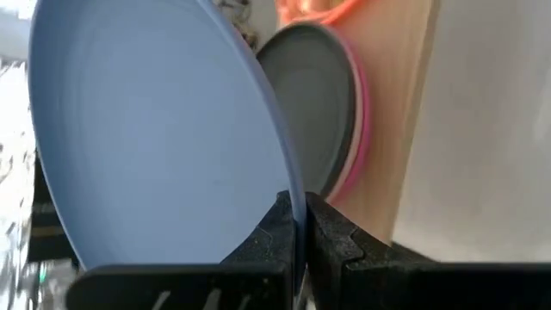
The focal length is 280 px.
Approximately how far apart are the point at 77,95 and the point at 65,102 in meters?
0.01

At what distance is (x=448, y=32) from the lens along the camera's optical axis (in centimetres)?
32.1

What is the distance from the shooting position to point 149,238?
0.18 m

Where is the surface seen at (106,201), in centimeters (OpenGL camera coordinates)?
(-12.2, -3.1, -19.6)

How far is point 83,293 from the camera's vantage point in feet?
0.12

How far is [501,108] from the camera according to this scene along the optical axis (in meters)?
0.27

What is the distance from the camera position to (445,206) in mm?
306

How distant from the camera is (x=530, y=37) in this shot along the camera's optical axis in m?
0.26

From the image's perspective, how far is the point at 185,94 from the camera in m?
0.13

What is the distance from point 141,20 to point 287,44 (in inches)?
6.52

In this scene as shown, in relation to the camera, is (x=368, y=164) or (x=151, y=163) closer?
(x=151, y=163)

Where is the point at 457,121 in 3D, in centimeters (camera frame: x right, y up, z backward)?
(19.8, 3.9, -30.4)

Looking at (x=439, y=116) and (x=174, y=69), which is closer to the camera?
(x=174, y=69)

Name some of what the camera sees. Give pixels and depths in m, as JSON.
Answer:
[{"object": "black plate", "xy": [310, 113], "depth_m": 0.239}]

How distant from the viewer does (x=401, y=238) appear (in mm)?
343

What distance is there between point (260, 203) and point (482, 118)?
280mm

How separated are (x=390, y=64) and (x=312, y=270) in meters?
0.18

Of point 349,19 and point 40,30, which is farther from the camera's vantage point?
point 349,19
